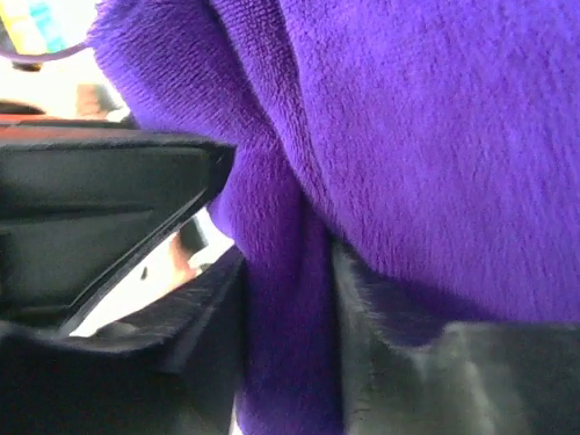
### How big is the sideways gap from the hand to the purple cloth at (439,88), and which way? A rough figure will do.
Right 3 centimetres.

### what is distance of the purple cloth at (439,88) to the camera
A rough figure will do.
8 centimetres.

